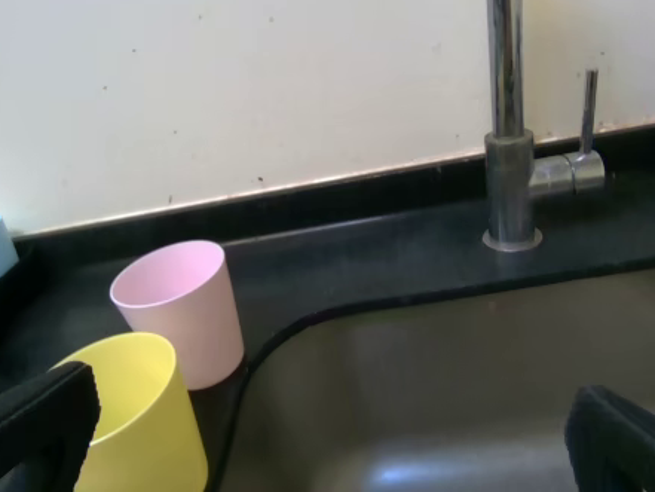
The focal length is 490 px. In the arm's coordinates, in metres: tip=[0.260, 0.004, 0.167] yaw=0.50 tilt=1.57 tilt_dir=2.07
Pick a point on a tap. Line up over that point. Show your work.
Tap: pixel (523, 179)
Spot straight below the gripper: below the image
Gap right in the image ≈ 0.124 m
Gap up in the image ≈ 0.288 m
Image right, in the arm's axes = (cos(yaw), sin(yaw)) = (cos(0.50), sin(0.50)) = (0.878, 0.479)
Image up, in the arm's axes = (-sin(yaw), cos(yaw)) = (-0.479, 0.878)
Move = gap right * image right + gap up * image up = 0.124 * (0.878, 0.479) + 0.288 * (-0.479, 0.878) = (-0.029, 0.312) m
Target = tip + move = (0.260, 0.004) + (-0.029, 0.312) = (0.231, 0.316) m
Length of the move = sqrt((-0.029)^2 + 0.312^2) = 0.313 m
Lined up before the move (within 0.02 m)? 0.313 >= 0.02, so no
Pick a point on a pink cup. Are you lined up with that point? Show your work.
Pink cup: pixel (183, 308)
Spot straight below the gripper: below the image
Gap right in the image ≈ -0.116 m
Gap up in the image ≈ 0.167 m
Image right, in the arm's axes = (cos(yaw), sin(yaw)) = (cos(0.50), sin(0.50)) = (0.878, 0.479)
Image up, in the arm's axes = (-sin(yaw), cos(yaw)) = (-0.479, 0.878)
Move = gap right * image right + gap up * image up = -0.116 * (0.878, 0.479) + 0.167 * (-0.479, 0.878) = (-0.182, 0.091) m
Target = tip + move = (0.260, 0.004) + (-0.182, 0.091) = (0.078, 0.095) m
Length of the move = sqrt((-0.182)^2 + 0.091^2) = 0.203 m
Lined up (within 0.02 m)? 0.203 >= 0.02, so no
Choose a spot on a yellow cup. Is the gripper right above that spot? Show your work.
Yellow cup: pixel (144, 455)
Spot straight below the gripper: below the image
Gap right in the image ≈ -0.104 m
Gap up in the image ≈ 0.065 m
Image right, in the arm's axes = (cos(yaw), sin(yaw)) = (cos(0.50), sin(0.50)) = (0.878, 0.479)
Image up, in the arm's axes = (-sin(yaw), cos(yaw)) = (-0.479, 0.878)
Move = gap right * image right + gap up * image up = -0.104 * (0.878, 0.479) + 0.065 * (-0.479, 0.878) = (-0.122, 0.007) m
Target = tip + move = (0.260, 0.004) + (-0.122, 0.007) = (0.138, 0.011) m
Length of the move = sqrt((-0.122)^2 + 0.007^2) = 0.122 m
Lined up (within 0.02 m)? 0.122 >= 0.02, so no
